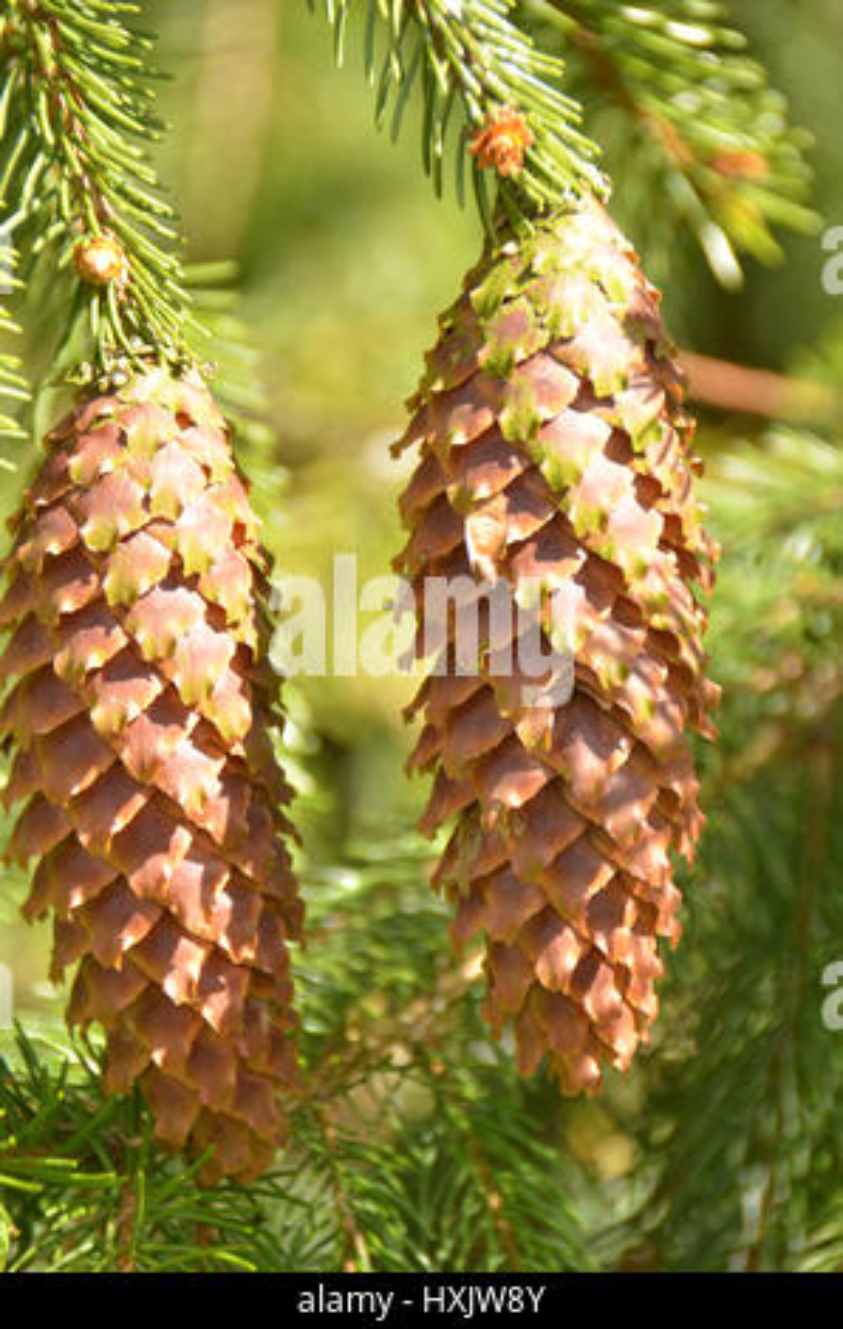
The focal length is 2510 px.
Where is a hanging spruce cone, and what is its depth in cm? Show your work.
Pixel: (601, 603)
Edge pixels: (550, 230), (575, 1087)
Size in pixels = sqrt((575 - 550)^2 + (1087 - 230)^2) = 857 px
Actual size ≈ 11.5 cm
Distance = focal length * actual size / size in pixels = 2510 * 11.5 / 857 = 33.7 cm
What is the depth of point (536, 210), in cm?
34.5
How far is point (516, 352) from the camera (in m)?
0.333
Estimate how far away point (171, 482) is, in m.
0.338
